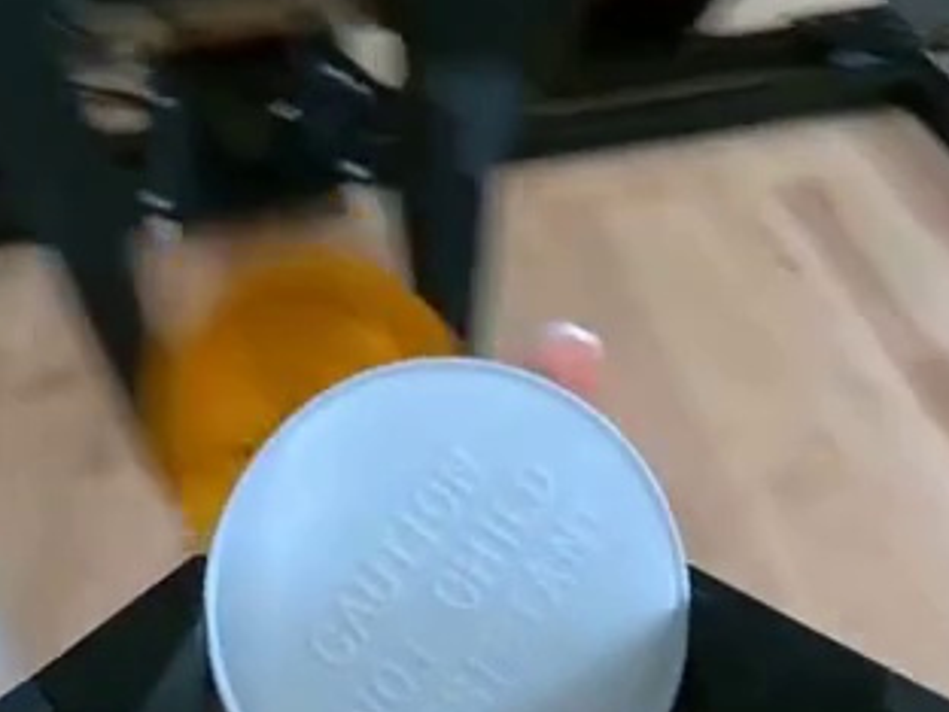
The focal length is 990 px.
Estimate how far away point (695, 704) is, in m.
0.086
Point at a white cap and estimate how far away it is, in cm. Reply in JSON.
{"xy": [445, 567], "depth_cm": 9.0}
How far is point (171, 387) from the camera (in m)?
0.151
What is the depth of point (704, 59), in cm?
57.5
